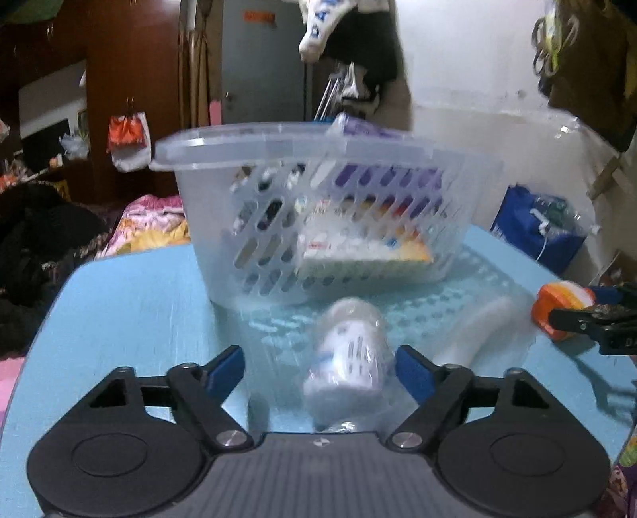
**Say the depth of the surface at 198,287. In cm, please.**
25.2 centimeters

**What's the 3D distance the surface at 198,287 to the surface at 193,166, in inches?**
5.3 inches

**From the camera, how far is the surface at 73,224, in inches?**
34.1 inches

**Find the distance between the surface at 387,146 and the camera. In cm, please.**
16.7 centimeters

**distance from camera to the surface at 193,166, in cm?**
14.5 centimeters

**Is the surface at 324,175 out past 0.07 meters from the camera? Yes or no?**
Yes

